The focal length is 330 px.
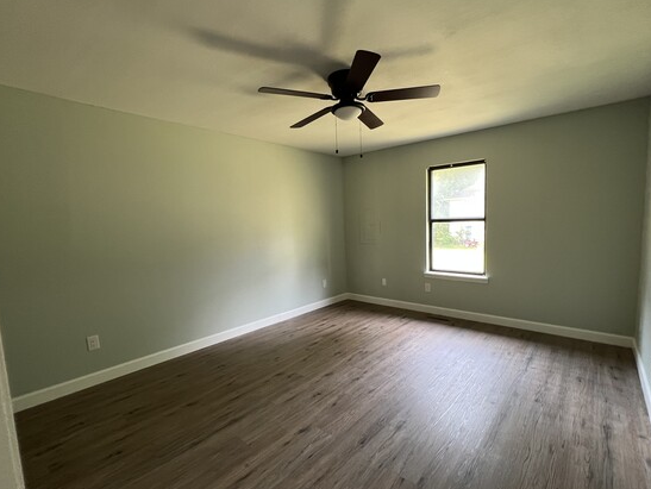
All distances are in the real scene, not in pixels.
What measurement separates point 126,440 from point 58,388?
1.06 meters

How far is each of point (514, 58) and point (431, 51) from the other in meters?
0.61

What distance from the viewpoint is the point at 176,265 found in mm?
3502

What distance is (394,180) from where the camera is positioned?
4.84 meters

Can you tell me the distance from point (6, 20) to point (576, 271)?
4.82 meters

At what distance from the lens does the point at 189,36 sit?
195 cm

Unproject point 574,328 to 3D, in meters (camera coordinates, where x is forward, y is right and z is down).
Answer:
(3.44, 2.71, 0.93)

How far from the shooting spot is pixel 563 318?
11.5 ft

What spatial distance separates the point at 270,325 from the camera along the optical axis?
4.37 m

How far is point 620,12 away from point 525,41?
445 mm

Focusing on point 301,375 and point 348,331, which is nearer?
point 301,375

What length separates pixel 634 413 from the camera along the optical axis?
2.14 m

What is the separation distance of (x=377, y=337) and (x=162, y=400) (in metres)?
2.23

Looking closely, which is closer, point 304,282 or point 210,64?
point 210,64

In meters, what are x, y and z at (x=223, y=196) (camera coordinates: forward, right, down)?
(3.89, -1.18, -0.54)

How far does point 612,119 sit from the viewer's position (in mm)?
3118

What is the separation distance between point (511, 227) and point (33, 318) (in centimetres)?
472

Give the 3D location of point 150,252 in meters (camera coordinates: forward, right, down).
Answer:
(3.32, -1.73, 0.09)

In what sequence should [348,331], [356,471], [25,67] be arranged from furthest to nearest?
[348,331]
[25,67]
[356,471]

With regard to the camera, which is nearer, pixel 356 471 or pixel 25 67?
pixel 356 471

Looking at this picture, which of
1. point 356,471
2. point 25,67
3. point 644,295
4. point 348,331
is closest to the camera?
point 356,471

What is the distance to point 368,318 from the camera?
451 cm

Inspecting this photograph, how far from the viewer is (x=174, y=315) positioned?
137 inches
